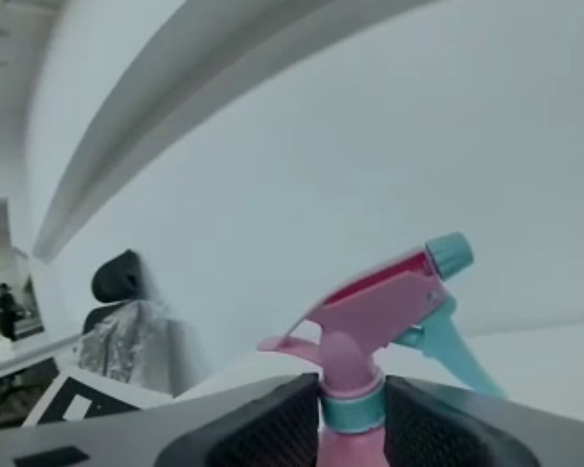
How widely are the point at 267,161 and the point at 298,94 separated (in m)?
0.147

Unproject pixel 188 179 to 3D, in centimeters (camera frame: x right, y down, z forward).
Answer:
(-28.2, -14.5, 73.7)

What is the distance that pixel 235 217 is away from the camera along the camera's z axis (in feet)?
2.112

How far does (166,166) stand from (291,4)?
0.549 metres

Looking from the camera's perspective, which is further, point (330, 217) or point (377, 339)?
point (330, 217)

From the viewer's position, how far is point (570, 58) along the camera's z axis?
0.222 m

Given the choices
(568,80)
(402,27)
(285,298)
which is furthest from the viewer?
(285,298)

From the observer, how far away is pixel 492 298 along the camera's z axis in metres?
0.340

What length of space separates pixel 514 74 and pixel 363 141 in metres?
0.262

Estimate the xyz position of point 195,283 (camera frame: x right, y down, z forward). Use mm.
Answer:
(-280, 142, 784)

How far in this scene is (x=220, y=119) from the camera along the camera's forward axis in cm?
63.7

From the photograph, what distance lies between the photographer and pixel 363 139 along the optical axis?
0.436 m

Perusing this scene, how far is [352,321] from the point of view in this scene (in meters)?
0.099

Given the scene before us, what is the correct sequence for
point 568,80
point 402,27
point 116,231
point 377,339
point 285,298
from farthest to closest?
point 116,231, point 285,298, point 402,27, point 568,80, point 377,339

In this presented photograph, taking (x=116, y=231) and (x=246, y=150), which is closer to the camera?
(x=246, y=150)

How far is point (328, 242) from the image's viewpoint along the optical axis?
1.652 feet

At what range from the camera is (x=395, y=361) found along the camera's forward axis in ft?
1.211

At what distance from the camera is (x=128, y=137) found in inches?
36.26

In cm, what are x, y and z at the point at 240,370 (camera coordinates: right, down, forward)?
(-10.6, 25.9, 49.7)

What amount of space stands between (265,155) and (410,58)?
1.089 feet

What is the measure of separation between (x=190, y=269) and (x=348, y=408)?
2.505 feet

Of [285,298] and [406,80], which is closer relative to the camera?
[406,80]

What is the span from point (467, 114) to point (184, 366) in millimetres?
1101
